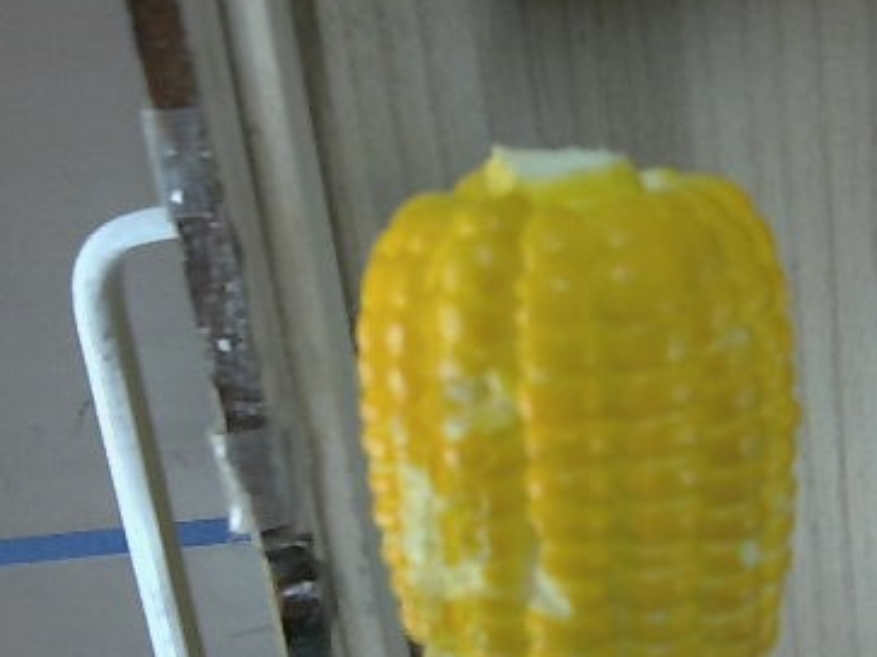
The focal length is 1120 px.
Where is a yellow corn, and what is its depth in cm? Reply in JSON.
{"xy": [576, 341], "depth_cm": 10.9}
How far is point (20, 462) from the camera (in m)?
0.40
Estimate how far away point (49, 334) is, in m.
0.39
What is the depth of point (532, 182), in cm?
11.8
